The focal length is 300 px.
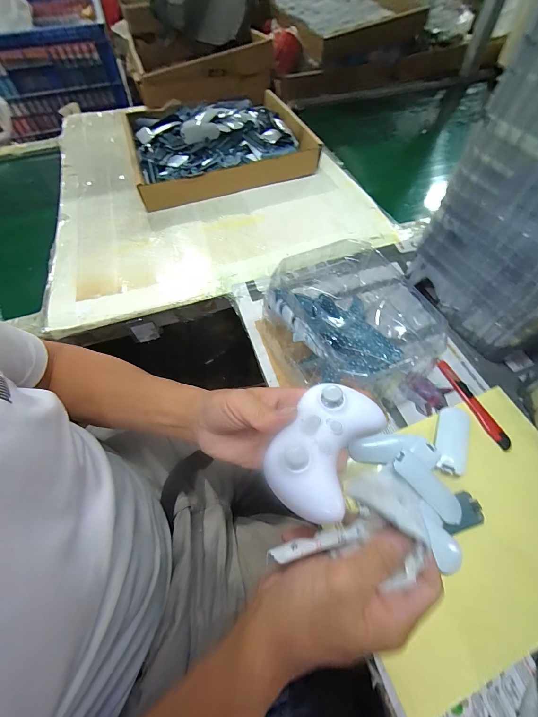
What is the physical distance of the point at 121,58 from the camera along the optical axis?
174.3 cm

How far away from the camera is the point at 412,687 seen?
25.2cm

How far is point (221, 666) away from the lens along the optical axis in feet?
0.691

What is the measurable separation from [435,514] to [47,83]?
1.839 m

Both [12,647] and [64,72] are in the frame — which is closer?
[12,647]

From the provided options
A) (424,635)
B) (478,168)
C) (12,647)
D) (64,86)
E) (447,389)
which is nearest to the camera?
(12,647)

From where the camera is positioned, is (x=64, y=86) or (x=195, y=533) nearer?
(x=195, y=533)

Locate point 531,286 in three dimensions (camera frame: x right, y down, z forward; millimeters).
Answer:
(282, -78, 322)

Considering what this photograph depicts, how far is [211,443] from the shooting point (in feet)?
0.991

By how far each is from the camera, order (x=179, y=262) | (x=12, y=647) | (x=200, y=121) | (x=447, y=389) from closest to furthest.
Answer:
(x=12, y=647), (x=447, y=389), (x=179, y=262), (x=200, y=121)

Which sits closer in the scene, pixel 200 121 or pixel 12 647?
pixel 12 647

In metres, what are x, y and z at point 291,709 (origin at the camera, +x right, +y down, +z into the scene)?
(0.045, 0.699, 0.595)

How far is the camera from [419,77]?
0.970 metres

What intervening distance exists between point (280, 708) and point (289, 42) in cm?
175.0

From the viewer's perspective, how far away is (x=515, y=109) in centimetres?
27.8

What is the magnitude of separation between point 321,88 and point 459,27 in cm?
47.9

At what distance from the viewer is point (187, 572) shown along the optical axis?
1.262 ft

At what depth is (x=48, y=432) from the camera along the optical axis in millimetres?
247

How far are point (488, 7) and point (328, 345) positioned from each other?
128.8 cm

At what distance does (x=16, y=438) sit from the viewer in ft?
0.704

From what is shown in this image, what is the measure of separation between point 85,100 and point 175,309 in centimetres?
148.9

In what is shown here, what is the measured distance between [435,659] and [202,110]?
1.023 m

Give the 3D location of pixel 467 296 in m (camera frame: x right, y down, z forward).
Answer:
(0.260, -0.081, 0.392)
